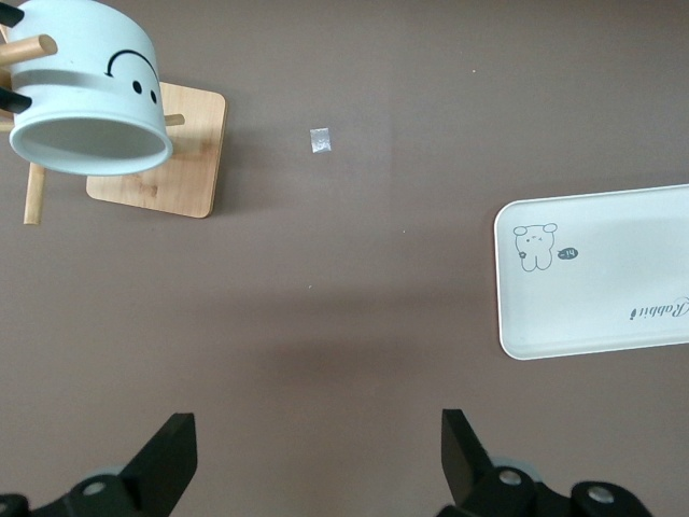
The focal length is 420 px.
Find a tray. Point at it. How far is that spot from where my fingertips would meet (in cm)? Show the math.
Where the fingertips would meet: pixel (321, 420), depth ~ 16.4 cm
Tray: pixel (592, 266), depth ~ 56.3 cm
Ahead = object depth - fingertip depth = 56.3 - 16.4 = 39.9 cm
Right of the fingertips ~ 34.3 cm
Down from the fingertips ~ -5.8 cm
Straight-line distance = sqrt(ahead**2 + right**2 + down**2) = sqrt(39.9**2 + 34.3**2 + (-5.8)**2) = 52.9 cm
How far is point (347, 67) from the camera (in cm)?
52.8
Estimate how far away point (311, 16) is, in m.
0.52
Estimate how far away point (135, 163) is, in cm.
31.7
